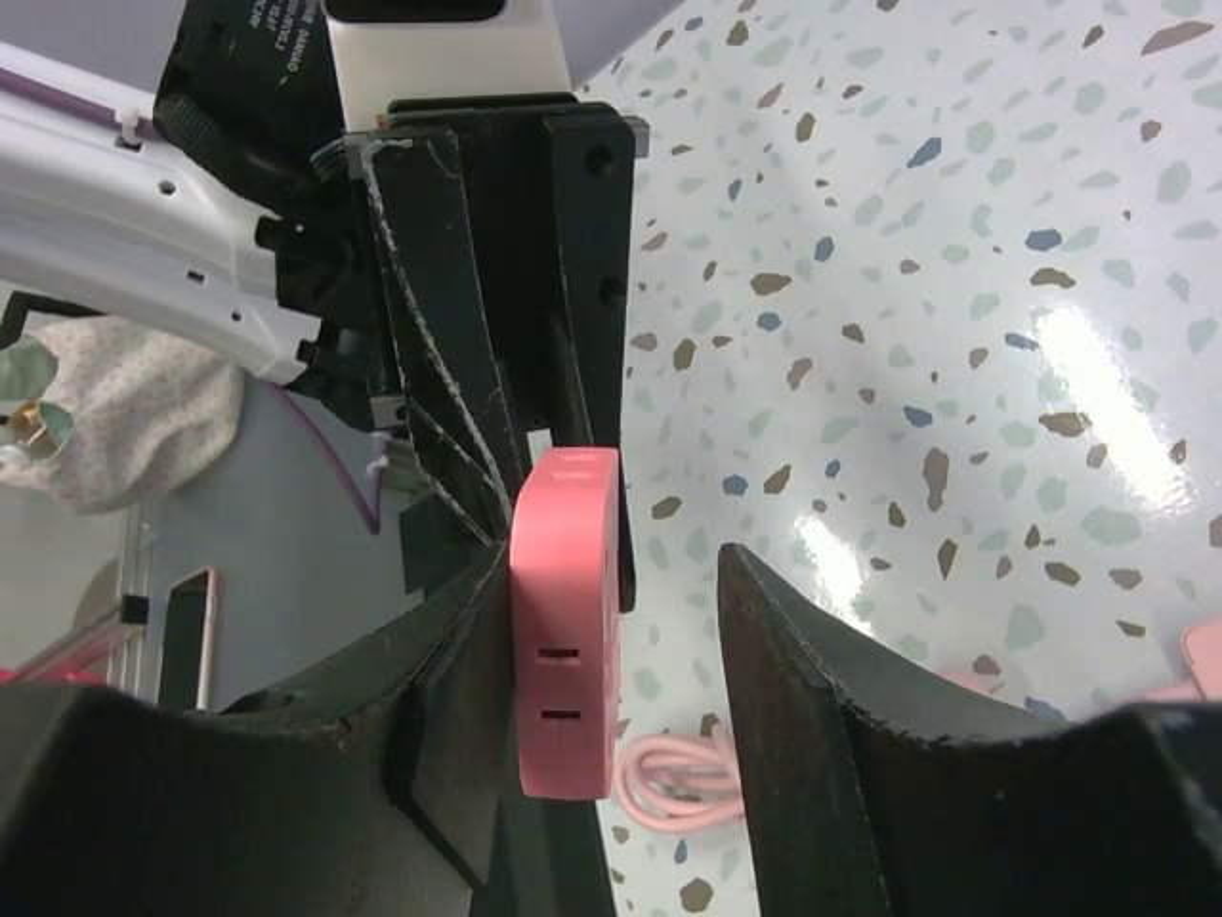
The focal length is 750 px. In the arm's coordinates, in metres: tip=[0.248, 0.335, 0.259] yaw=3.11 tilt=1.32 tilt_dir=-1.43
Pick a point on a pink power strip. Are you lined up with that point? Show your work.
Pink power strip: pixel (566, 516)
Where the gripper would land if it went straight down: (619, 560)
Gap right in the image: about 0.003 m
Gap up in the image: about 0.003 m
Image right, in the arm's axes = (cos(yaw), sin(yaw)) = (cos(3.11), sin(3.11)) = (-1.000, 0.032)
Image up, in the arm's axes = (-sin(yaw), cos(yaw)) = (-0.032, -1.000)
Move = gap right * image right + gap up * image up = 0.003 * (-1.000, 0.032) + 0.003 * (-0.032, -1.000) = (-0.003, -0.003) m
Target = tip + move = (0.248, 0.335) + (-0.003, -0.003) = (0.245, 0.332) m
Length of the move = sqrt((-0.003)^2 + (-0.003)^2) = 0.004 m
Lined up (within 0.02 m)? 0.004 < 0.02, so yes
